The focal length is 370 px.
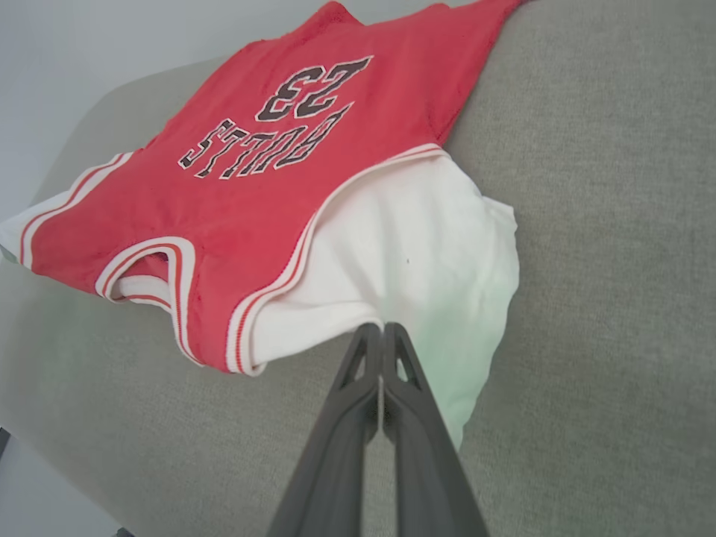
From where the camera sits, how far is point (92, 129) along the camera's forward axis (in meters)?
0.554

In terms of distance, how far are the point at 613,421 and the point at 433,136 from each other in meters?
0.191

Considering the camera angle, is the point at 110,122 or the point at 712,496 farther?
the point at 110,122

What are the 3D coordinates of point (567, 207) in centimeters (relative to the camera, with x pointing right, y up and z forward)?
(12.1, 3.5, 20.7)

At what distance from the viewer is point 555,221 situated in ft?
0.678

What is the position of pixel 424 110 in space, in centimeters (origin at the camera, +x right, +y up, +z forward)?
(4.5, 10.7, 24.7)

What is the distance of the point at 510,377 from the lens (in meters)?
0.190

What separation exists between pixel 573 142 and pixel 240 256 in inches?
8.63

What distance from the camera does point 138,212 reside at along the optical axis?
1.008 ft

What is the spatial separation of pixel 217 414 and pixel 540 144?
0.930 ft

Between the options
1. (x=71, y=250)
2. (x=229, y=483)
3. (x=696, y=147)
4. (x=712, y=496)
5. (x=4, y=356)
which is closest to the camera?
(x=712, y=496)

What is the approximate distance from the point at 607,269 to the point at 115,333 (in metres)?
0.386

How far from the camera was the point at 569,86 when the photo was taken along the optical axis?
0.237 m

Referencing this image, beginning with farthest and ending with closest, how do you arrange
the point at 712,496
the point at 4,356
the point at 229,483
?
the point at 4,356 > the point at 229,483 > the point at 712,496

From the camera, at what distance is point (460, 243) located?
181mm

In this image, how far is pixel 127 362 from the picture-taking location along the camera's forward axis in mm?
322

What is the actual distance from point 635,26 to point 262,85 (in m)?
0.314

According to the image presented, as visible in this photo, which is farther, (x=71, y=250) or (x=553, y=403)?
(x=71, y=250)

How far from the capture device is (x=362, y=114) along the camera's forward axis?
0.878 feet

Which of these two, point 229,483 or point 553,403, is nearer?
point 553,403

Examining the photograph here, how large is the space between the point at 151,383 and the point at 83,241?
131mm

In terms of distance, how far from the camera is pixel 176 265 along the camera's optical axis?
9.72 inches

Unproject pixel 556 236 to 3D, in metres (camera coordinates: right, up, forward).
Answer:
(0.112, 0.018, 0.204)
